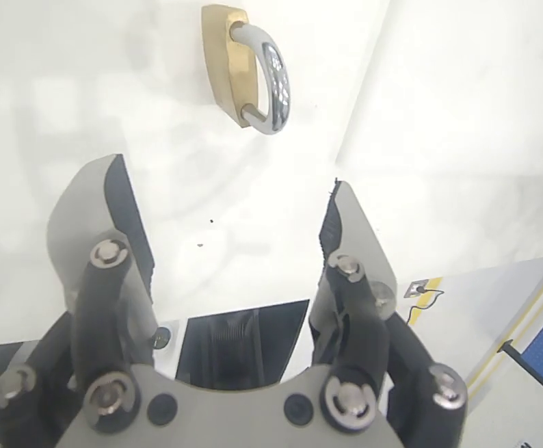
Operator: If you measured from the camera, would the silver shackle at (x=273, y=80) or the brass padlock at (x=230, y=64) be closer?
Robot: The silver shackle.
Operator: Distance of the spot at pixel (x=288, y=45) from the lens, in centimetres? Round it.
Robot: Around 15 cm.
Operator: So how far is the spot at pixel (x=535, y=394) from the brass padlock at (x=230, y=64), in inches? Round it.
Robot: Around 157 in.
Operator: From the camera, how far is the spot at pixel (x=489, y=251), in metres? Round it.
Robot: Around 0.41 m.
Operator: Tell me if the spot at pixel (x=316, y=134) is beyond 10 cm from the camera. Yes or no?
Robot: Yes.
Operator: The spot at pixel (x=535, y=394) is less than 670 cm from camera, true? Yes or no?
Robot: Yes.
